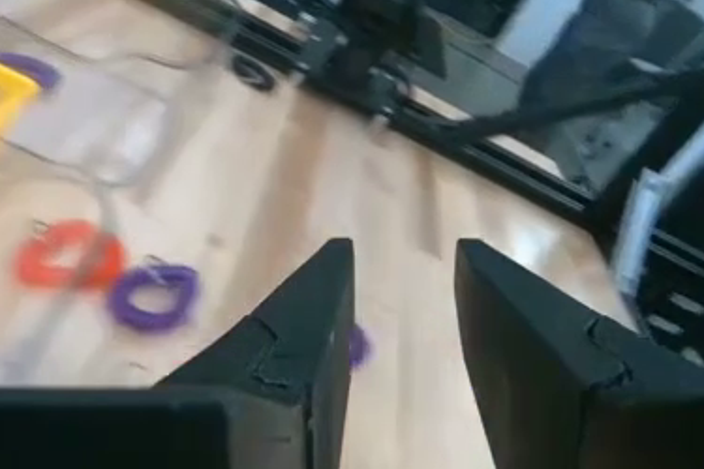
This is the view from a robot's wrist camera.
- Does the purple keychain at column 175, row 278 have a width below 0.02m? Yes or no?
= no
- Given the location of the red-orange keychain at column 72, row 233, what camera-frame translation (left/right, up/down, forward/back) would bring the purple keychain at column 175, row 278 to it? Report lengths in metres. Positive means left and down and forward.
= [0.057, -0.028, -0.010]
